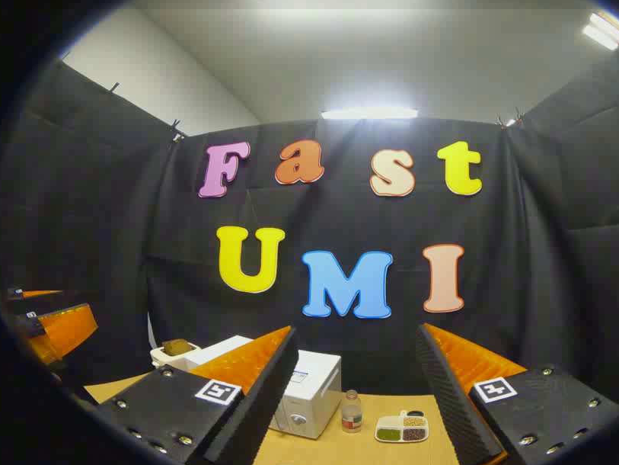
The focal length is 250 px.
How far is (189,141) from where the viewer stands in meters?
1.145

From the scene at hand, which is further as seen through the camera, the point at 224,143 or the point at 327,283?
the point at 224,143

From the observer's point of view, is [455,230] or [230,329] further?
[230,329]

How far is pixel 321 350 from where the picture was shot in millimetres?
793

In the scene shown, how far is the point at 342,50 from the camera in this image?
146.2 cm

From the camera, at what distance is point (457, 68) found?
1.326m

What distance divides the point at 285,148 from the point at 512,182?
970mm

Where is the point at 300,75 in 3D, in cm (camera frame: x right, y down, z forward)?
(-16.8, -163.9, 184.7)

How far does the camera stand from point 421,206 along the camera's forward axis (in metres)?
0.809

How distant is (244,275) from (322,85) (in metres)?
2.095

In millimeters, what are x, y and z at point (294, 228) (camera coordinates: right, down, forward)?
(-57, -17, 902)

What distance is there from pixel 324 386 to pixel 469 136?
1178 millimetres

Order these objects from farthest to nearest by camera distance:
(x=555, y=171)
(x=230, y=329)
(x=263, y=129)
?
(x=263, y=129) → (x=230, y=329) → (x=555, y=171)

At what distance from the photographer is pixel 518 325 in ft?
1.853

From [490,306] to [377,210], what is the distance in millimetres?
598

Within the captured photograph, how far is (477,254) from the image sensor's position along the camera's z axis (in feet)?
2.379

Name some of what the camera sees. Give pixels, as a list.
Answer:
- worktop [362,454]

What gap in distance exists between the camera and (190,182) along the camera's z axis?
3.507ft
